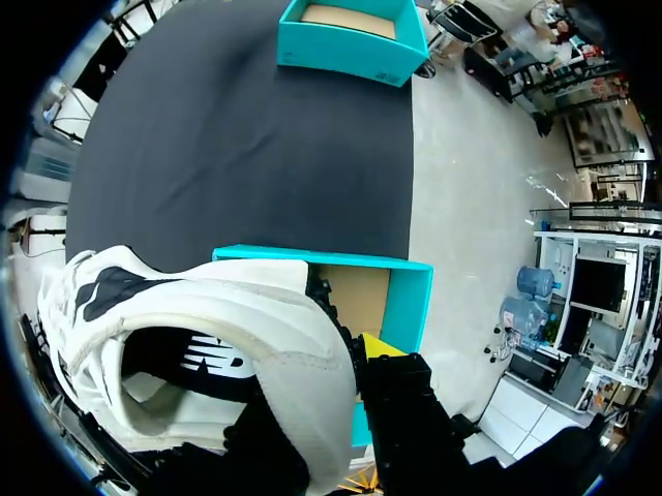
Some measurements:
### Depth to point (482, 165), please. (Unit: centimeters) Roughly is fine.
It's 143 centimeters away.

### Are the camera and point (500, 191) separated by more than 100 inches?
No

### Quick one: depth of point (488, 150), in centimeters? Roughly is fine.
Point (488, 150) sits about 144 centimeters away.

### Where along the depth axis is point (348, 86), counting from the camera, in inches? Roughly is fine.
I'd estimate 15 inches.

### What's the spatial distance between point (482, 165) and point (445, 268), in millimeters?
~940 millimeters

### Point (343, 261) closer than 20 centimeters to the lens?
No

